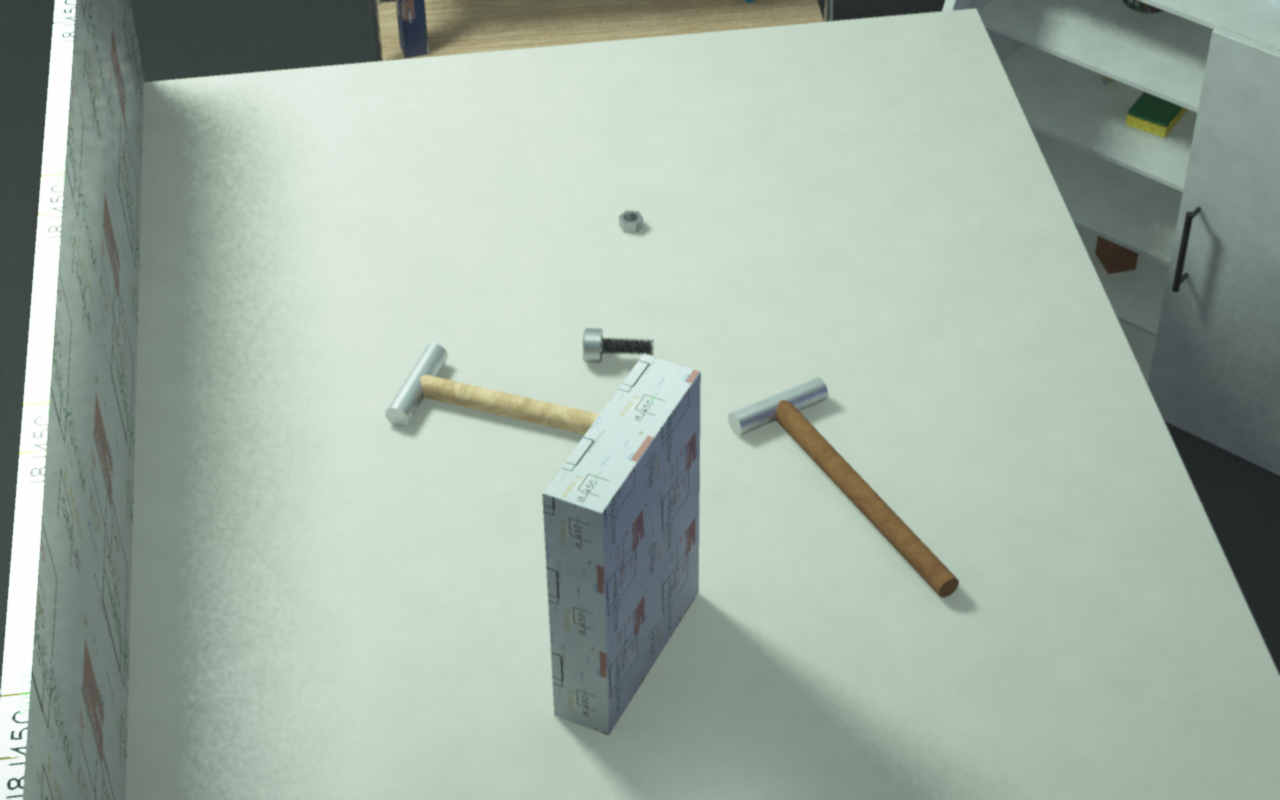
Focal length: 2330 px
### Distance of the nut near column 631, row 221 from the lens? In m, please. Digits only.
2.74

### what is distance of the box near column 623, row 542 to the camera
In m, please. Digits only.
2.05

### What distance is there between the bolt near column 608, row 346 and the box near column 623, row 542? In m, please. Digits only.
0.53

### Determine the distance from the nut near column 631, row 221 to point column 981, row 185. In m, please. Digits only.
0.42

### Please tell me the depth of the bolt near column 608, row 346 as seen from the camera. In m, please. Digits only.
2.54

